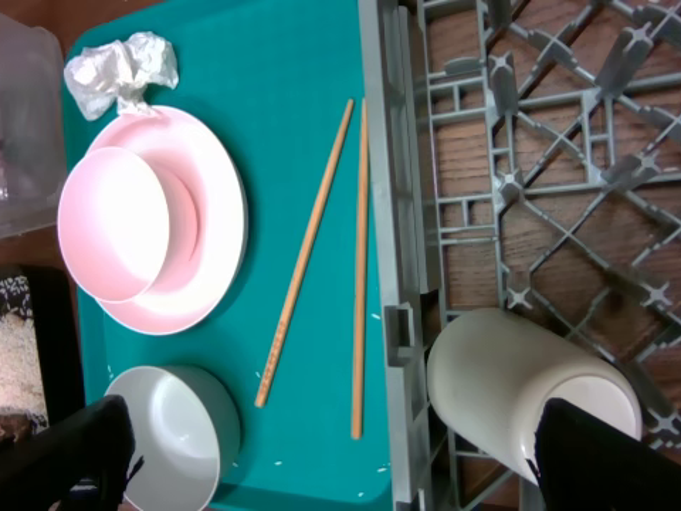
fingertips to the white cup near (528, 383), forward component along the gripper's pointing direction only? Use inches. No need to be exact.
3

Does the hand's line of travel pass the white cup near (528, 383) at a distance of 2 in or less? (Y/N)
N

